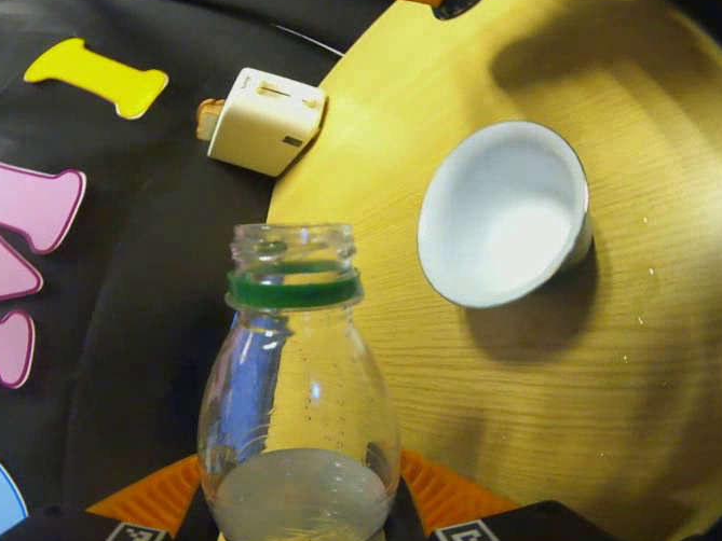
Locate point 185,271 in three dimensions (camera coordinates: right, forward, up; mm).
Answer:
(-270, 483, 2)

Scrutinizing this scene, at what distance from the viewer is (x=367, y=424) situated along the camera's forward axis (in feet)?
0.27

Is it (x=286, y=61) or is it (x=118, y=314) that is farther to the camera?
(x=286, y=61)

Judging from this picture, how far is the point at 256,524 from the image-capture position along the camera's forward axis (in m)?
0.07

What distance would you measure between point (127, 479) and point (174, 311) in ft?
1.02

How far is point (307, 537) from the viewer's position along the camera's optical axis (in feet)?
0.23

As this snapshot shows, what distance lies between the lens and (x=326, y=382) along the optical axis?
0.253ft

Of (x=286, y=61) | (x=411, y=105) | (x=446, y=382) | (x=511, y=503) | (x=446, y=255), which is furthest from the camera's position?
(x=286, y=61)

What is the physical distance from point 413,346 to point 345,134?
32.5 centimetres

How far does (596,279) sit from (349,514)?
0.13 m

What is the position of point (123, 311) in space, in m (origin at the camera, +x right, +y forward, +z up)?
(-0.333, 0.400, -0.064)

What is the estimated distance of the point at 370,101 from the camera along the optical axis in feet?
1.19

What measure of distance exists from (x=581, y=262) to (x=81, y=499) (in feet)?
2.04

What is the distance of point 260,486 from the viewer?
0.07 m

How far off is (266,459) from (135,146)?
61.7 cm

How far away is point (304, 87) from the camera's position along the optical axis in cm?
49.3

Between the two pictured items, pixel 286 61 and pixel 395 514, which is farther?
pixel 286 61

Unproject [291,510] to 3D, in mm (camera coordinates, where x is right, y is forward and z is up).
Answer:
(-15, 70, -73)

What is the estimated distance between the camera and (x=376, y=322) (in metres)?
0.25

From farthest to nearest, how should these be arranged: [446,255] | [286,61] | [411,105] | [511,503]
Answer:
[286,61], [411,105], [446,255], [511,503]

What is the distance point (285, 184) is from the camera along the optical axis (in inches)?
23.04

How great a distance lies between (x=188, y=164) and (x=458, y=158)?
550 millimetres

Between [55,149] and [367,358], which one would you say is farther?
[55,149]
